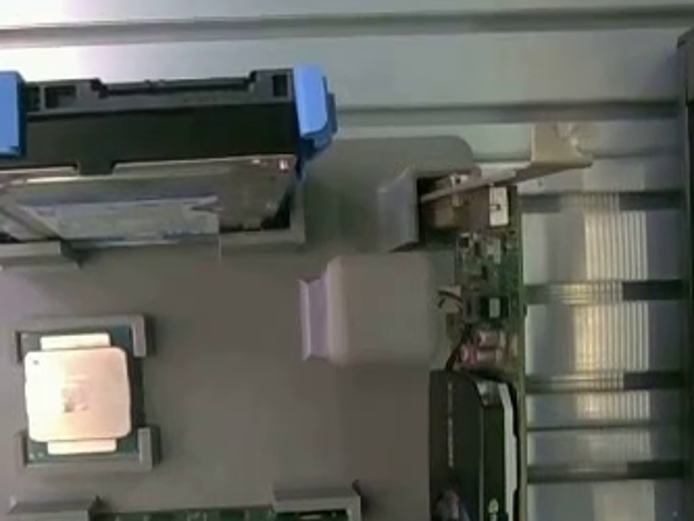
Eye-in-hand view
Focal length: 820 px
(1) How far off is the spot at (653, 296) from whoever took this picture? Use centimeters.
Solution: about 38.4 cm
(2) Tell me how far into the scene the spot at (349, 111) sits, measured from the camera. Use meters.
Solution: about 0.371 m
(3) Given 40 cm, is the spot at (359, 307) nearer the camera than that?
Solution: yep
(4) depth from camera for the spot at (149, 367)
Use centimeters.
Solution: about 34.0 cm
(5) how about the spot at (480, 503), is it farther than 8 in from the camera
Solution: yep
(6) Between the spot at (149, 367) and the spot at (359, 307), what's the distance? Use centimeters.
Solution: about 15.4 cm
